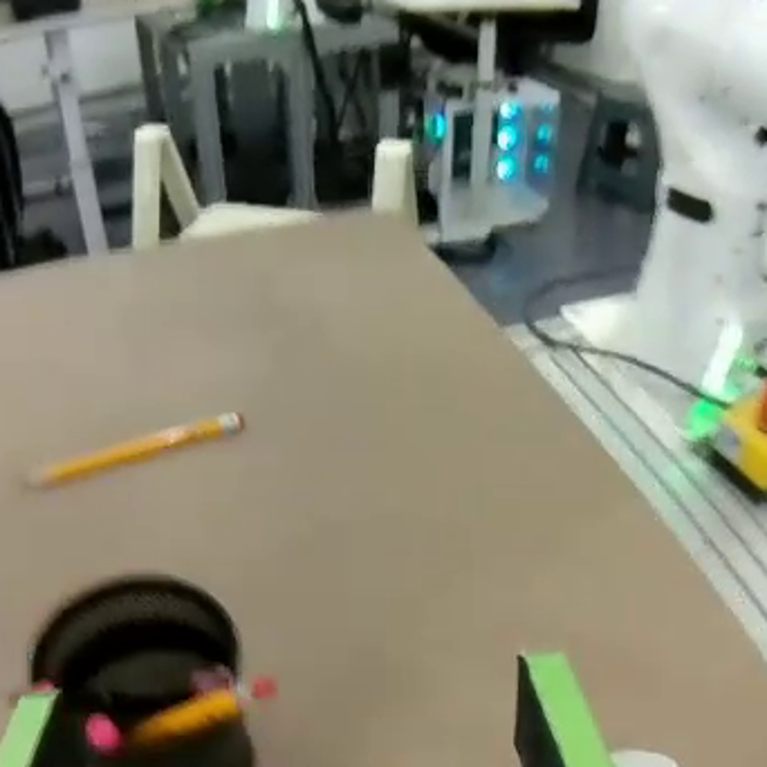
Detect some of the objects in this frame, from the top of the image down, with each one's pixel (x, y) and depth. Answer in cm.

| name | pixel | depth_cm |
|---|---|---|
| white chair | [160, 173] | 120.0 |
| yellow pencil | [144, 447] | 53.8 |
| yellow pencil | [207, 709] | 26.8 |

